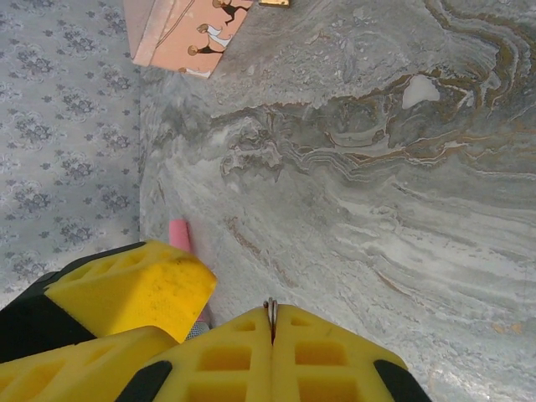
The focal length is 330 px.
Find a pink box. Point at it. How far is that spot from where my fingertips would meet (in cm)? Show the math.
Where the fingertips would meet: at (273, 324), depth: about 9.4 cm
Pink box: at (177, 35), depth: about 31.7 cm
Forward = object depth - fingertip depth = 31.7 - 9.4 = 22.3 cm
Right of the fingertips: about -9.0 cm
Down from the fingertips: about -19.7 cm
Distance = sqrt(forward^2 + right^2 + down^2) = sqrt(22.3^2 + (-9.0)^2 + (-19.7)^2) = 31.1 cm
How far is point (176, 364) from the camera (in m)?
0.063
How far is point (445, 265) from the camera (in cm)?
17.1
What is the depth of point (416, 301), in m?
0.183
